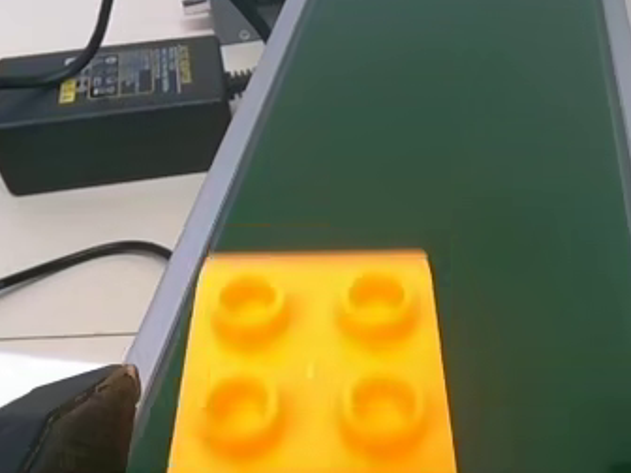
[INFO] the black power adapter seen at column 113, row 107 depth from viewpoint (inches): 10.8
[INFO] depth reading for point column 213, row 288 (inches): 4.1
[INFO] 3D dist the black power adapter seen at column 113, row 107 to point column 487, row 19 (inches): 5.3
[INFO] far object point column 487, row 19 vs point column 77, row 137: point column 77, row 137
